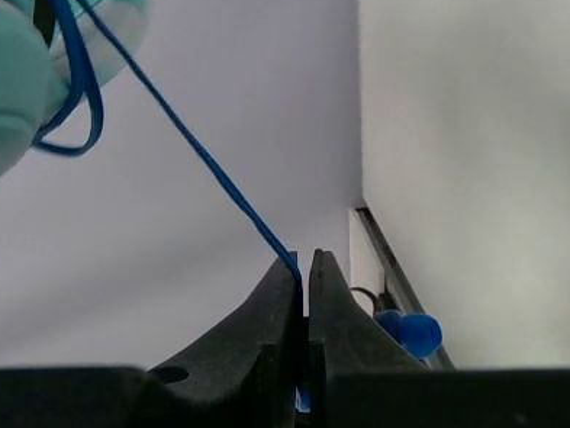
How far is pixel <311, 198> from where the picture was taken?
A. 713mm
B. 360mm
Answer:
A
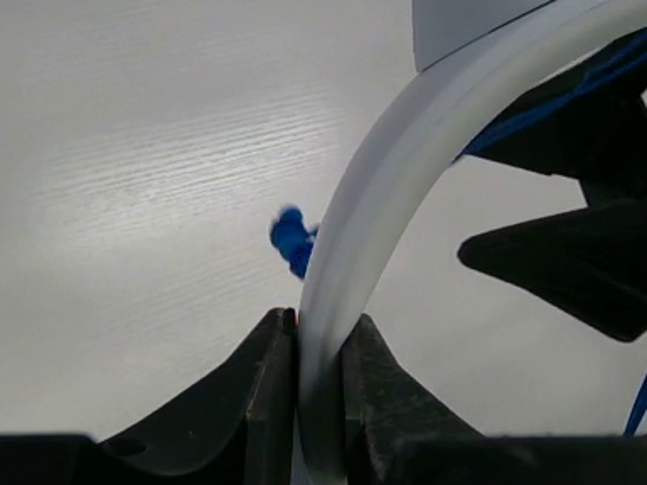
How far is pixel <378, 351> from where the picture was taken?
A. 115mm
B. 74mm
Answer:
A
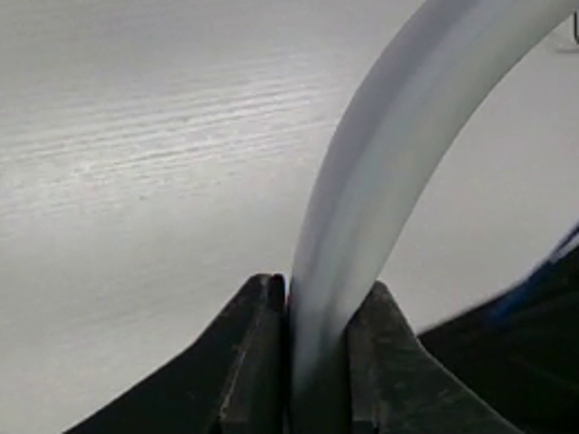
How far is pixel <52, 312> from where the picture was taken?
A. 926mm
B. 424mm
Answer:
B
